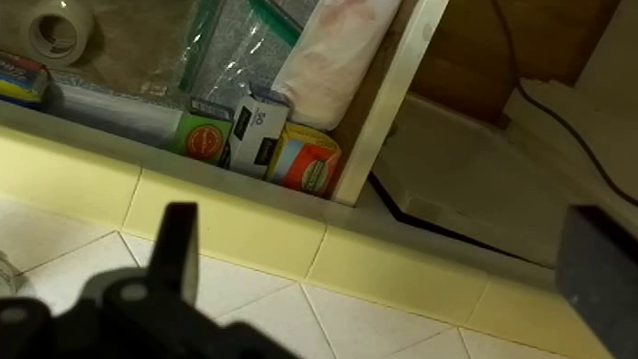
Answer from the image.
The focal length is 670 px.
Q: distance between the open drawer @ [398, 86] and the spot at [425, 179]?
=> About 17.1 cm apart.
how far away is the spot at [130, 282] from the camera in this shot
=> Roughly 11.6 cm.
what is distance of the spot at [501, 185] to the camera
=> Its depth is about 93.4 cm.
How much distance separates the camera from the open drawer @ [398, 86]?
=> 64.0 cm.
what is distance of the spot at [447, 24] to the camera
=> Roughly 136.2 cm from the viewpoint.
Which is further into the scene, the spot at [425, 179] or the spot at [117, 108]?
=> the spot at [425, 179]
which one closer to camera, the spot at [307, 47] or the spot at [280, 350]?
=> The spot at [280, 350] is in front.
